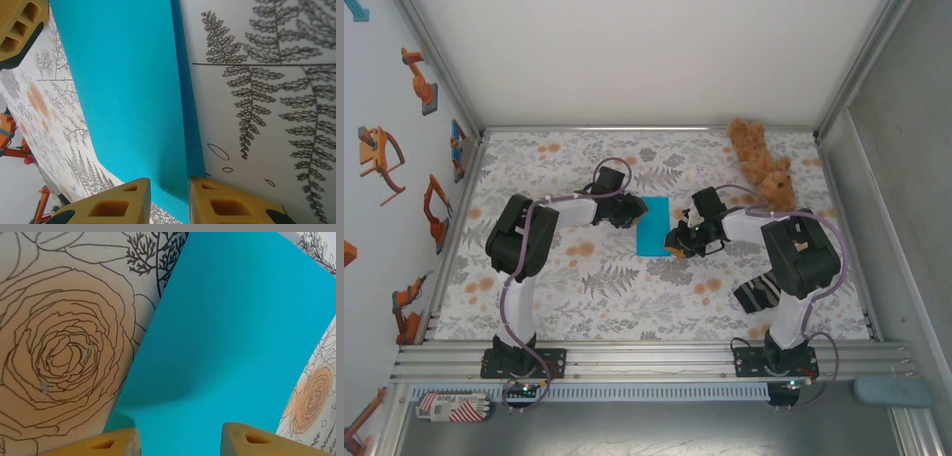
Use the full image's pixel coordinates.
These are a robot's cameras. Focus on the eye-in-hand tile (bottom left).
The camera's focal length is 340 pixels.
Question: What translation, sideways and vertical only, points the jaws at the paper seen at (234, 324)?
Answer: Right: 0.017 m / up: 0.025 m

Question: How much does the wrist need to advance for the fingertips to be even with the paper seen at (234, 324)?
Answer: 0.023 m

